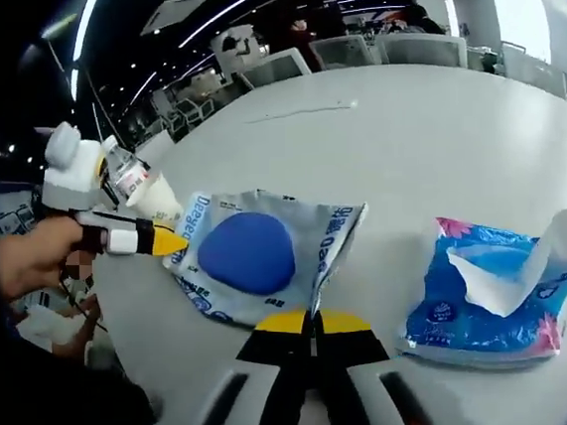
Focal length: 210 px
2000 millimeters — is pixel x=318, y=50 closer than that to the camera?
Yes.
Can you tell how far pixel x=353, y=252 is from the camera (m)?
Depth: 0.171 meters.
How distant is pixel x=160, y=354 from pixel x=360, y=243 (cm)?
24.3 centimeters or so.
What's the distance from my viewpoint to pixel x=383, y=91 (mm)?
442 millimeters from the camera.
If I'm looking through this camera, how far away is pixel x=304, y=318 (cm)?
The depth is 9.8 centimeters.
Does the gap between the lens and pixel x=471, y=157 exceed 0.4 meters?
No.
